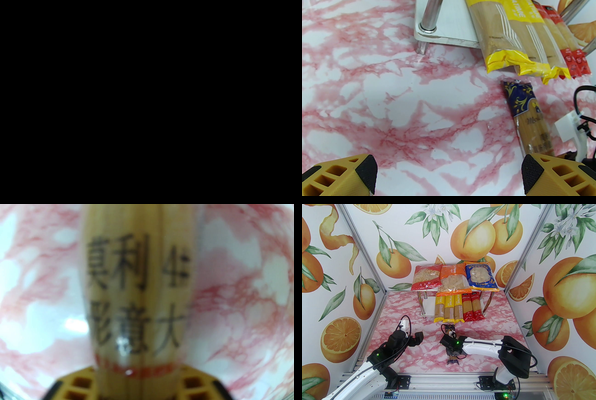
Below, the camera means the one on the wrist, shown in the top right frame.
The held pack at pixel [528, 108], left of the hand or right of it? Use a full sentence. For alignment with the held pack at pixel [528, 108], the direction of travel is right.
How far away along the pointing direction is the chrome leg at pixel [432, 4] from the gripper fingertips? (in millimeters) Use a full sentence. The approach depth from the fingertips to the chrome leg at pixel [432, 4] is about 182 mm.
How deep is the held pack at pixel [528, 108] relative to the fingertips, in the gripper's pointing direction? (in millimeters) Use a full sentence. Projected onto the approach axis, the distance from the fingertips to the held pack at pixel [528, 108] comes to 179 mm.
